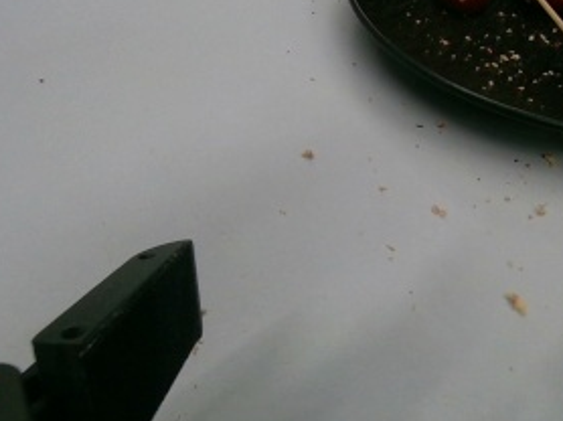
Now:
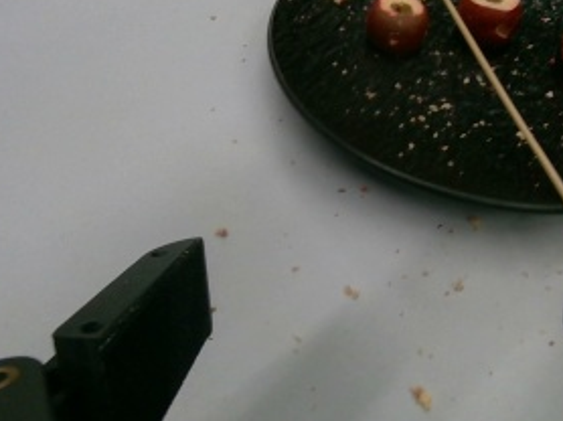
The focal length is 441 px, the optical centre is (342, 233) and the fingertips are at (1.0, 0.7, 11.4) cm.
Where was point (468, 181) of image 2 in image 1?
[550, 112]
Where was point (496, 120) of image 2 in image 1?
out of view
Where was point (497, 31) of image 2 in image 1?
out of view
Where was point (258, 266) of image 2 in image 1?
[345, 185]
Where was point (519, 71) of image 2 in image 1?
out of view
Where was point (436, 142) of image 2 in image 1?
[511, 84]
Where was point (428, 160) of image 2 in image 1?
[508, 95]
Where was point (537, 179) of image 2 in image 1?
out of view
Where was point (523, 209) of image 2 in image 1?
out of view
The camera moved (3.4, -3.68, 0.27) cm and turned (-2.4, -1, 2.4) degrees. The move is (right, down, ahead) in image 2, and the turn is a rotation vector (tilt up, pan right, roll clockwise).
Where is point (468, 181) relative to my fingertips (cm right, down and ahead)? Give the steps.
In image 1: (550, 112)
Lens distortion: small
Corrected for the turn = (550, 112) rotated by (2.4, 1, -2.4) degrees = (556, 82)
Shift in y = 82 − 181 = -99 px
Pixels from centre = 82 − 233 = -151 px
Depth = (focal length × move down − pixels from centre × move ahead) / shift = (441 × (-3.68) − (-151) × 0.27) / (-99) = (-1622.88 − (-40.77)) / (-99) = -1582.11 / (-99) = 16.0 cm
Right of the camera = (x − centre x) × depth / focal length = (468 − 342) × 16.0 / 441 = 4.6 cm
Down from the camera = (y − centre y) × depth / focal length = (181 − 233) × 16.0 / 441 = -1.9 cm
Offset = (right, down, depth) − fingertips = (4.6, -1.9, 16.0) − (1.0, 0.7, 11.4) = (3.6, -2.6, 4.6) cm
Between the fingers? no
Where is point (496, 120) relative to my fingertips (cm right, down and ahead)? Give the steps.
In image 1: out of view, so can't triangulate
Depth by eye ≈ 19.1 cm
Right of the camera = (x − centre x) × depth / focal length = (496 − 342) × 19.1 / 441 = 6.7 cm
Down from the camera = (y − centre y) × depth / focal length = (120 − 233) × 19.1 / 441 = -4.9 cm
Offset = (right, down, depth) − fingertips = (6.7, -4.9, 19.1) − (1.0, 0.7, 11.4) = (5.7, -5.6, 7.7) cm
Between the fingers? no
